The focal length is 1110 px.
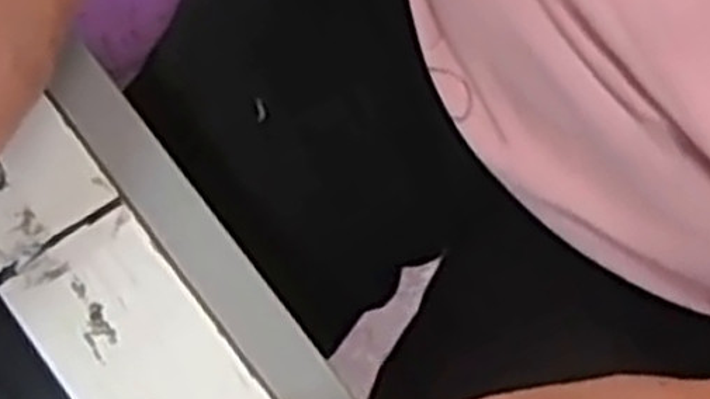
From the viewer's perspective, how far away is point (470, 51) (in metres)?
0.402

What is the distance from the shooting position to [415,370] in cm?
50.3

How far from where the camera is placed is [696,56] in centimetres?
29.2

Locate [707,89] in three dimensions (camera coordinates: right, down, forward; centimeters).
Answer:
(9.1, -2.9, 29.4)

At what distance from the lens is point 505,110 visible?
399 mm

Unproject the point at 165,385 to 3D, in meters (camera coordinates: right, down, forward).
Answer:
(-0.055, 0.054, 0.317)

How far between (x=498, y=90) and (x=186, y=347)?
151 mm

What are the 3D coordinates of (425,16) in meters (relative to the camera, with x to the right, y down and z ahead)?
(0.026, -0.068, 0.416)

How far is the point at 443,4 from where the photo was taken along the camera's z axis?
40.6 cm

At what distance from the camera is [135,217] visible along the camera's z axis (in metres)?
0.330

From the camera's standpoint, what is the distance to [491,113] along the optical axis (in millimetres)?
404

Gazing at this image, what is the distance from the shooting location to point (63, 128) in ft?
1.107

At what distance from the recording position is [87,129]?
1.113 ft
